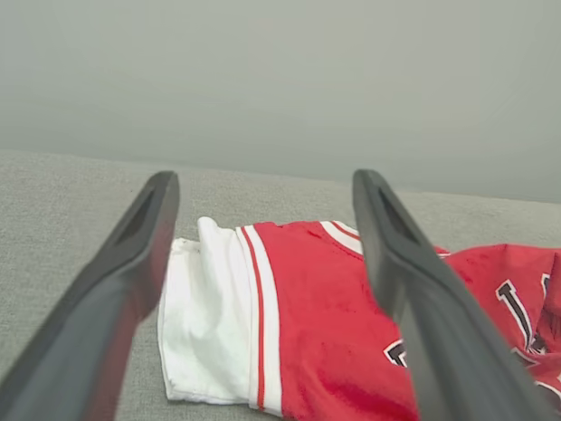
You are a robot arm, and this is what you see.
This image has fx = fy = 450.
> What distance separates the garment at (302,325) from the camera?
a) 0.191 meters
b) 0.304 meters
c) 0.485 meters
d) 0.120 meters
b
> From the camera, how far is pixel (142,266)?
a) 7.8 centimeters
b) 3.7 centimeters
a
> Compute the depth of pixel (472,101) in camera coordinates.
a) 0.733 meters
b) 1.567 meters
a
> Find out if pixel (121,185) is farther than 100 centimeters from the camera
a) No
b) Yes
a
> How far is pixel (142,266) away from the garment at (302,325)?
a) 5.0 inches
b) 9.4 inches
b
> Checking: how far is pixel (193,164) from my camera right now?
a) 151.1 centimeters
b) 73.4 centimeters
b
